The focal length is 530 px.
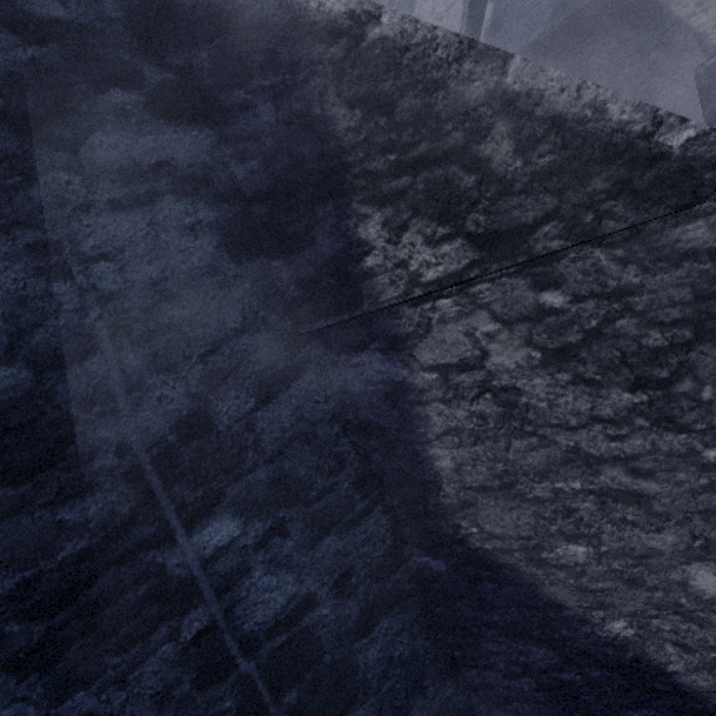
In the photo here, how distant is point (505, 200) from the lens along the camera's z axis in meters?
1.73

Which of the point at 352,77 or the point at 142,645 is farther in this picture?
the point at 142,645

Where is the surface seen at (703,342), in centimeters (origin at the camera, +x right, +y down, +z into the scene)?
(110, -6, 168)

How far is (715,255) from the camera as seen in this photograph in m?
1.58

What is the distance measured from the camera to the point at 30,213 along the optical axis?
67.5 inches

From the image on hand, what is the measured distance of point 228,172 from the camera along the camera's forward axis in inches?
80.7

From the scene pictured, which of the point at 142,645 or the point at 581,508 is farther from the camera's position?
the point at 581,508

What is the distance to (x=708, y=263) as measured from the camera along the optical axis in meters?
1.60

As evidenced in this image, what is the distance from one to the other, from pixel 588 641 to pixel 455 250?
1.71 m

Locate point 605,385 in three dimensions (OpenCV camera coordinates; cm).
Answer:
(86, 9, 186)

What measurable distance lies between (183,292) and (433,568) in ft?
5.31

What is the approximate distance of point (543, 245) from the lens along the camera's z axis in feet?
5.72

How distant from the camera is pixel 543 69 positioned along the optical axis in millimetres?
1552

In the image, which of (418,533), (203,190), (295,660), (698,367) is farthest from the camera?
(418,533)

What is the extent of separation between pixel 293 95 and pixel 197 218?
578 millimetres

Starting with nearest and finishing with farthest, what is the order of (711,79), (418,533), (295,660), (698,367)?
1. (698,367)
2. (295,660)
3. (418,533)
4. (711,79)

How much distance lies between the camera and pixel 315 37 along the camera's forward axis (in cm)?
175

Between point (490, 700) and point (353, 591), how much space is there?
92cm

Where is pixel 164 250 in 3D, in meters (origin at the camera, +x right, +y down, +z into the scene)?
(-0.71, -0.40, 1.93)

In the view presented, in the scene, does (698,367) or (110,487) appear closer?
(698,367)

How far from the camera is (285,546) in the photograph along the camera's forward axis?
217 centimetres

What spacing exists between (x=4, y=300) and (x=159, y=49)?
107 centimetres

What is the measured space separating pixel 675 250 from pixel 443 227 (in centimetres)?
73
